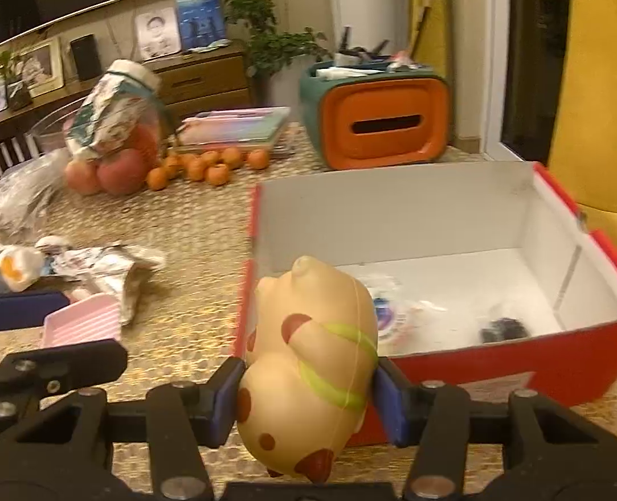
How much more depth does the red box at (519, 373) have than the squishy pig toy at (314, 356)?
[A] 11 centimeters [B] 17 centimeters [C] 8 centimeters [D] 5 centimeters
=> A
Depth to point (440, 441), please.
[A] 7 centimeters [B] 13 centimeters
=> A
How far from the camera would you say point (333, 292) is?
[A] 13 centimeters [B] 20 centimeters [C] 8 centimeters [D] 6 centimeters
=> A
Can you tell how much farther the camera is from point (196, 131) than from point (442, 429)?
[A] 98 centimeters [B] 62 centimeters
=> B
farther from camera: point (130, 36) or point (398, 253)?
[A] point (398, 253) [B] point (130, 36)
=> B
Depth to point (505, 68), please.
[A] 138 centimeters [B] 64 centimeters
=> A
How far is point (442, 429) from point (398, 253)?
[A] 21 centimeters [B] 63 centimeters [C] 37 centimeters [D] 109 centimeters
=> C
